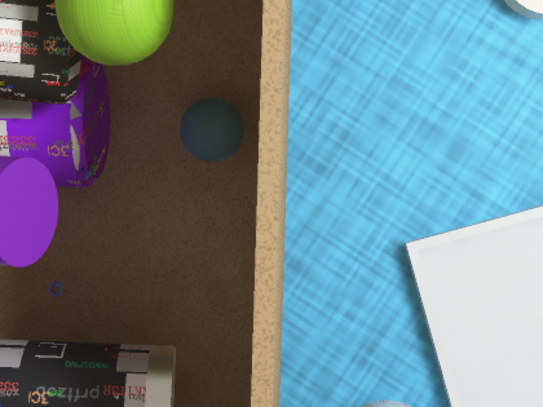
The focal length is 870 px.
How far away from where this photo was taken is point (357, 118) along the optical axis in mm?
598

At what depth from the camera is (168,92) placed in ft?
1.963

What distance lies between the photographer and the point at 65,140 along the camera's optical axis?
1.692ft

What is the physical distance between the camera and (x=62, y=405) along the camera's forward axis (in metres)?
0.503

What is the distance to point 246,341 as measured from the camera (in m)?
0.600

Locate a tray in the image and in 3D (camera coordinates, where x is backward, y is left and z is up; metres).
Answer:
(522, 350), at (-0.594, -0.169, -0.099)

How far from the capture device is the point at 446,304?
1.952 ft

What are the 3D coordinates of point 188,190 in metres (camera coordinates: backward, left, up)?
(-0.599, 0.058, 0.009)

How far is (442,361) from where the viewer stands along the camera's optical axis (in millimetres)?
585

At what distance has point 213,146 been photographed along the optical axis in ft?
1.835
